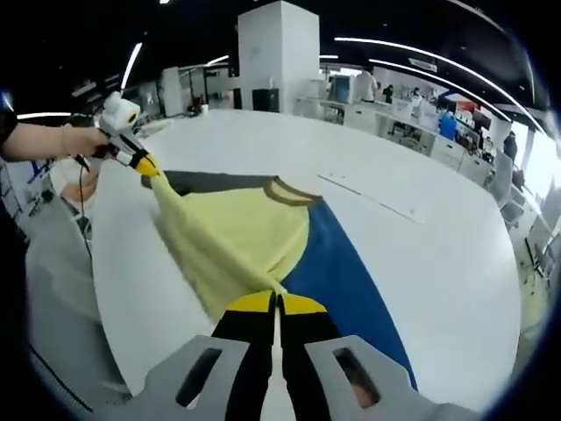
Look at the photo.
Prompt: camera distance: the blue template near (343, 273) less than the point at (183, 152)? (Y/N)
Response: Y

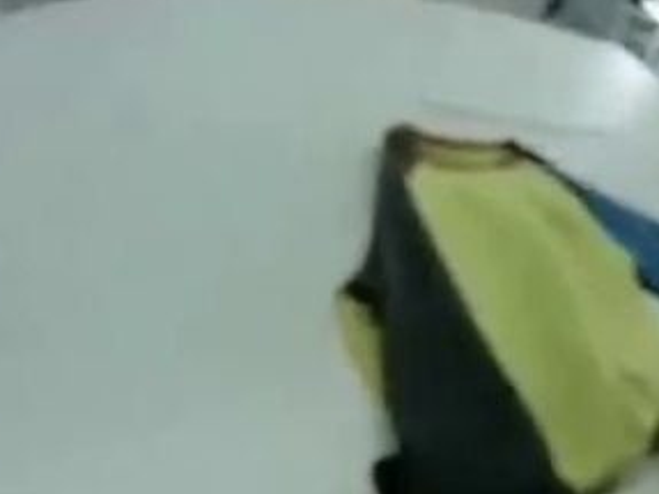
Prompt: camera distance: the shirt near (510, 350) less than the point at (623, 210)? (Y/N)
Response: Y

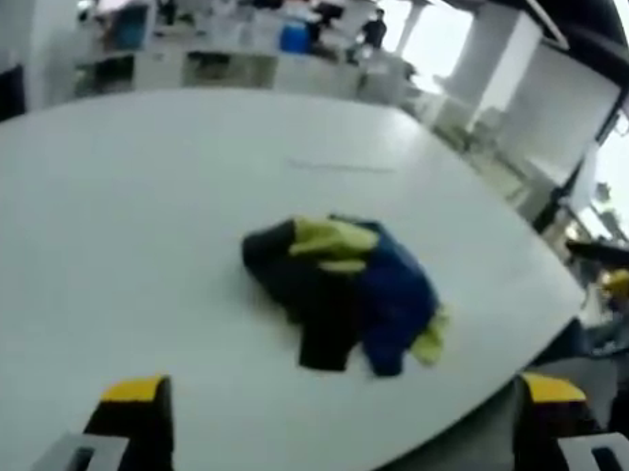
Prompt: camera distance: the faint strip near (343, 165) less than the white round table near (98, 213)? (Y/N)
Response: N

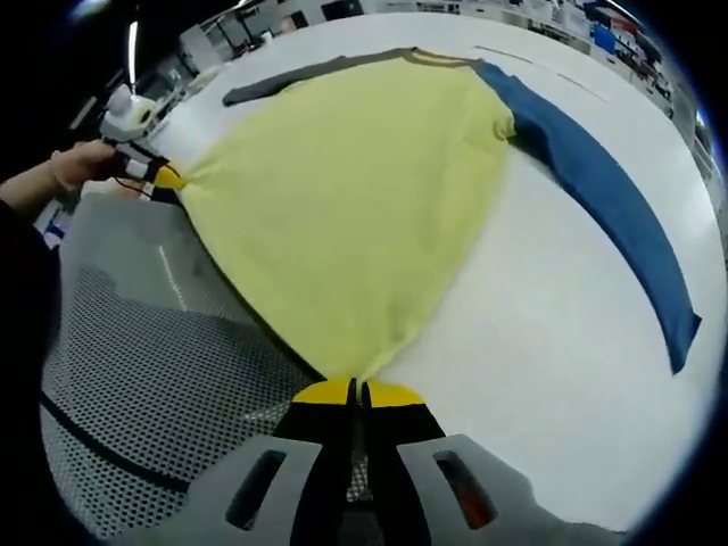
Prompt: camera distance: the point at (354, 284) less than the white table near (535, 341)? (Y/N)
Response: N

